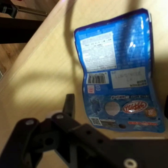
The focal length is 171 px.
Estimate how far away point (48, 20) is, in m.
0.222
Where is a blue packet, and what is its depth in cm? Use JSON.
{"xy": [118, 91], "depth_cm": 17.3}
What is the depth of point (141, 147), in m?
0.090
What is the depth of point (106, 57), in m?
0.171
